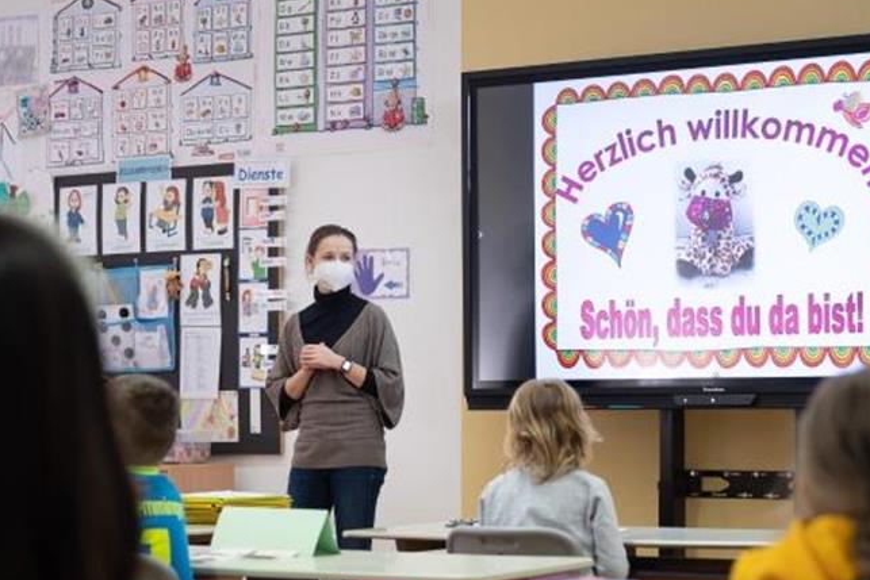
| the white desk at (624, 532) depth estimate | 5.11 m |
